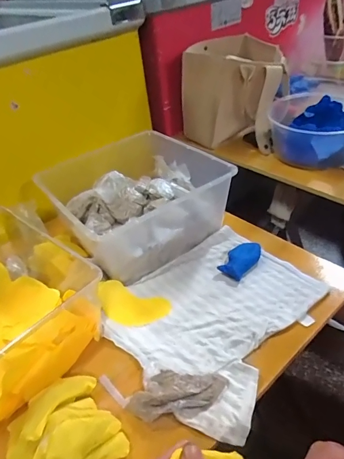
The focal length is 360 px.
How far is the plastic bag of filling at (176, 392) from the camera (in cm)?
47.3
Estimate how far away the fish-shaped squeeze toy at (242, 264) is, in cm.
64.9
